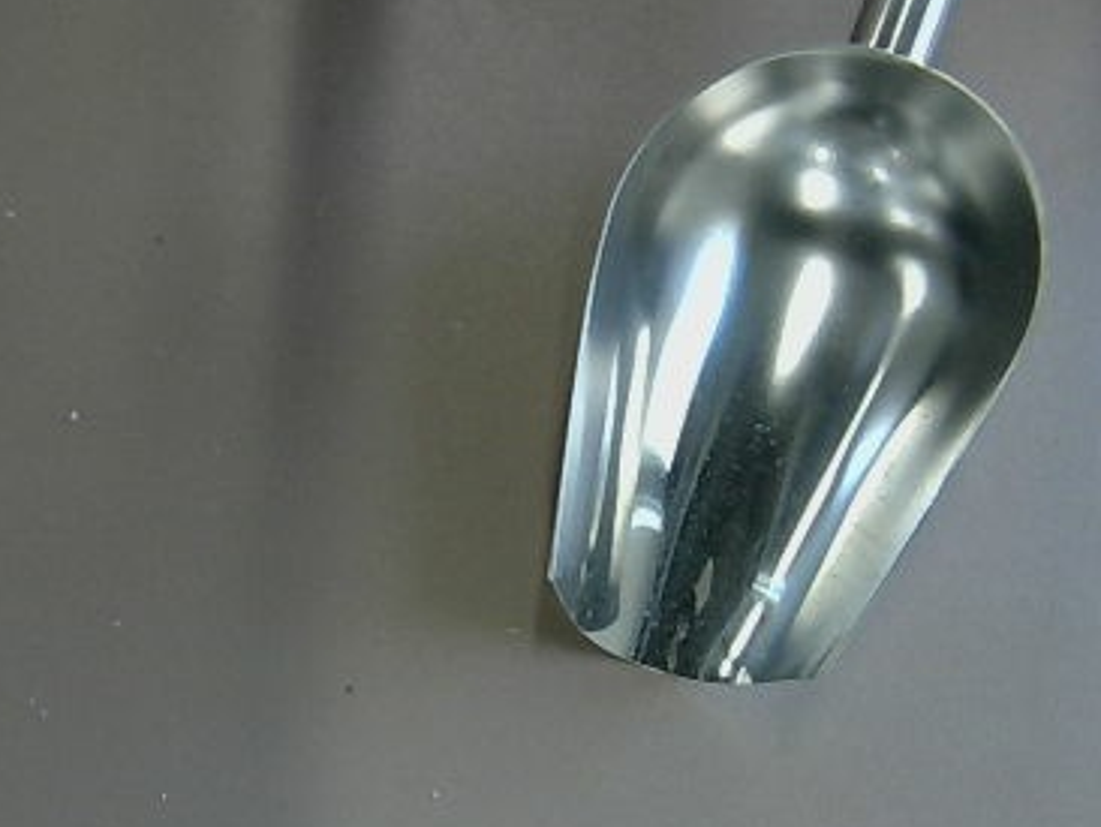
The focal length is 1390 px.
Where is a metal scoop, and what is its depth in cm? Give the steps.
Position in the image: (807, 383)
Opposite edges: (620, 177), (1037, 296)
Apparent size = sqrt((1037 - 620)^2 + (296 - 177)^2) = 434 px
Actual size ≈ 9.5 cm
Depth = focal length * actual size / apparent size = 1390 * 9.5 / 434 = 30.4 cm
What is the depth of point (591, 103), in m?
0.351
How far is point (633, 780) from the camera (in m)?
0.343
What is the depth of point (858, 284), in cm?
31.9
